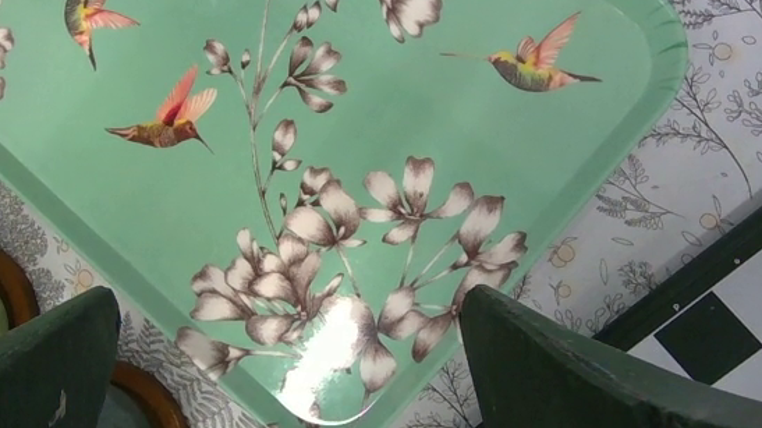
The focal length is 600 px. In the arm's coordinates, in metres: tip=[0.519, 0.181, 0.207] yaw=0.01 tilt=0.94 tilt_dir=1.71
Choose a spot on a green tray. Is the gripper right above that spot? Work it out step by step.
Green tray: pixel (407, 161)
Where the gripper would land: (354, 273)
Gap right in the picture ≈ 0.031 m
Gap up in the picture ≈ 0.064 m
Picture right, in the arm's axes = (cos(yaw), sin(yaw)) = (cos(0.01), sin(0.01)) = (1.000, 0.010)
Picture up, in the arm's axes = (-sin(yaw), cos(yaw)) = (-0.010, 1.000)
Move = gap right * picture right + gap up * picture up = 0.031 * (1.000, 0.010) + 0.064 * (-0.010, 1.000) = (0.030, 0.064) m
Goal = tip + move = (0.519, 0.181) + (0.030, 0.064) = (0.549, 0.245) m
Distance to move = sqrt(0.030^2 + 0.064^2) = 0.071 m
Lined up (within 0.02 m)? 0.071 >= 0.02, so no
